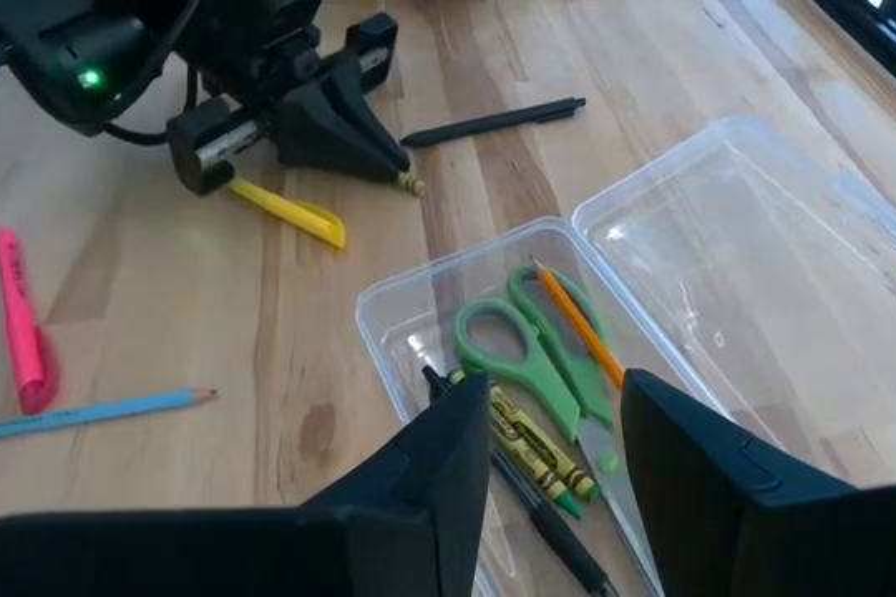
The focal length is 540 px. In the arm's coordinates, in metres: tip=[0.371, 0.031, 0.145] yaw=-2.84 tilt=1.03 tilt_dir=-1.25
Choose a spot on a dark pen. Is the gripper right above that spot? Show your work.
Dark pen: pixel (553, 529)
Where the gripper would land: (535, 568)
Offset right in the image ≈ 0.007 m
Offset up in the image ≈ 0.013 m
Image right, in the arm's axes = (cos(yaw), sin(yaw)) = (cos(-2.84), sin(-2.84)) = (-0.955, -0.297)
Image up, in the arm's axes = (-sin(yaw), cos(yaw)) = (0.297, -0.955)
Move = offset right · image right + offset up · image up = 0.007 · (-0.955, -0.297) + 0.013 · (0.297, -0.955) = (-0.003, -0.014) m
Target = tip + move = (0.371, 0.031) + (-0.003, -0.014) = (0.368, 0.017) m
Length of the move = √((-0.003)² + (-0.014)²) = 0.014 m
Lined up (within 0.02 m)? 0.014 < 0.02, so yes
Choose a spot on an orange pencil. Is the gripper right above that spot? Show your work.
Orange pencil: pixel (546, 276)
Where the gripper would land: (535, 568)
Offset right in the image ≈ 0.010 m
Offset up in the image ≈ 0.151 m
Image right, in the arm's axes = (cos(yaw), sin(yaw)) = (cos(-2.84), sin(-2.84)) = (-0.955, -0.297)
Image up, in the arm's axes = (-sin(yaw), cos(yaw)) = (0.297, -0.955)
Move = offset right · image right + offset up · image up = 0.010 · (-0.955, -0.297) + 0.151 · (0.297, -0.955) = (0.035, -0.147) m
Target = tip + move = (0.371, 0.031) + (0.035, -0.147) = (0.406, -0.116) m
Length of the move = √(0.035² + (-0.147)²) = 0.151 m
Lined up (within 0.02 m)? 0.151 ≥ 0.02, so no
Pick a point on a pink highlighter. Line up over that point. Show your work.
Pink highlighter: pixel (37, 373)
Where the gripper would land: (535, 568)
Offset right in the image ≈ -0.246 m
Offset up in the image ≈ 0.083 m
Image right, in the arm's axes = (cos(yaw), sin(yaw)) = (cos(-2.84), sin(-2.84)) = (-0.955, -0.297)
Image up, in the arm's axes = (-sin(yaw), cos(yaw)) = (0.297, -0.955)
Move = offset right · image right + offset up · image up = -0.246 · (-0.955, -0.297) + 0.083 · (0.297, -0.955) = (0.260, -0.006) m
Target = tip + move = (0.371, 0.031) + (0.260, -0.006) = (0.631, 0.025) m
Length of the move = √(0.260² + (-0.006)²) = 0.260 m
Lined up to begin with (within 0.02 m)? 0.260 ≥ 0.02, so no
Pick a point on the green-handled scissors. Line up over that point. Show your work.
Green-handled scissors: pixel (556, 370)
Where the gripper would land: (535, 568)
Offset right in the image ≈ 0.013 m
Offset up in the image ≈ 0.093 m
Image right, in the arm's axes = (cos(yaw), sin(yaw)) = (cos(-2.84), sin(-2.84)) = (-0.955, -0.297)
Image up, in the arm's axes = (-sin(yaw), cos(yaw)) = (0.297, -0.955)
Move = offset right · image right + offset up · image up = 0.013 · (-0.955, -0.297) + 0.093 · (0.297, -0.955) = (0.015, -0.093) m
Target = tip + move = (0.371, 0.031) + (0.015, -0.093) = (0.386, -0.062) m
Length of the move = √(0.015² + (-0.093)²) = 0.094 m
Lined up to begin with (within 0.02 m)? 0.094 ≥ 0.02, so no
